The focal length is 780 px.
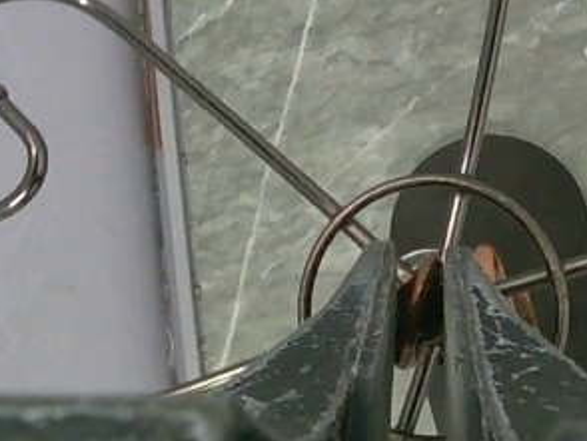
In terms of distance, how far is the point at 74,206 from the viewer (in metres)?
0.476

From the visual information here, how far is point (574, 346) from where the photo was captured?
43.0 centimetres

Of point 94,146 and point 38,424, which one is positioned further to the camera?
point 94,146

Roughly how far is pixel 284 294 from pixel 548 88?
0.210 metres

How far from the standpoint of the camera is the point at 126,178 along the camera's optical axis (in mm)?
537

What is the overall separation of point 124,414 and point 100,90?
505mm

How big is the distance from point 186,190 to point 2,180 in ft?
0.461

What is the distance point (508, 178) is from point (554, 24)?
4.22 inches

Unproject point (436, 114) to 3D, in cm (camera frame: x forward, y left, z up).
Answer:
(48.8, -9.1, 6.7)

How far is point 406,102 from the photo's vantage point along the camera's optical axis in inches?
19.47

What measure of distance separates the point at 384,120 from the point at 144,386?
8.77 inches

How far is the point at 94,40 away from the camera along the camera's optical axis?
52.9cm

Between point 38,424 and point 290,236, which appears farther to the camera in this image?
point 290,236

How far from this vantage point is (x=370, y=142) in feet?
1.638

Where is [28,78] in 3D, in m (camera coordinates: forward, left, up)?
(0.452, 0.142, 0.079)

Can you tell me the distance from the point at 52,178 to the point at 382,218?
0.191m

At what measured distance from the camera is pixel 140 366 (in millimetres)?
514

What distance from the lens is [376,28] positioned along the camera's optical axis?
0.506 metres

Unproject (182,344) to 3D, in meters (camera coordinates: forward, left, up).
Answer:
(0.538, 0.070, -0.080)

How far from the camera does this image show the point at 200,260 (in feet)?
1.724
